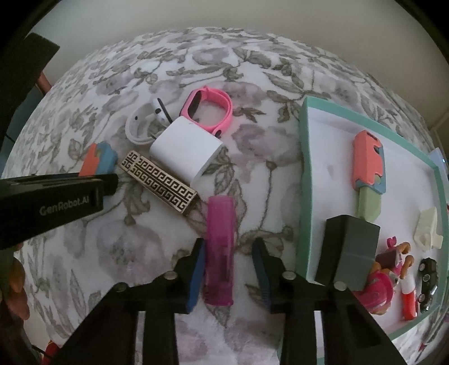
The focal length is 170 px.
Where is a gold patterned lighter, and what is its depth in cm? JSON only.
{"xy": [160, 181], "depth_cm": 12.6}
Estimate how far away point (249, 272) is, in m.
0.118
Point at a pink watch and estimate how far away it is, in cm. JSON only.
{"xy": [210, 112], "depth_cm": 16.5}
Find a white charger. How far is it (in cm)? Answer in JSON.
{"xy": [187, 150], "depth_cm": 11.9}
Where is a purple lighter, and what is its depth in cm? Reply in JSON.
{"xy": [220, 250], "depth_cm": 11.0}
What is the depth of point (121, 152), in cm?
15.4
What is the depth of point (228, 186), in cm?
13.9
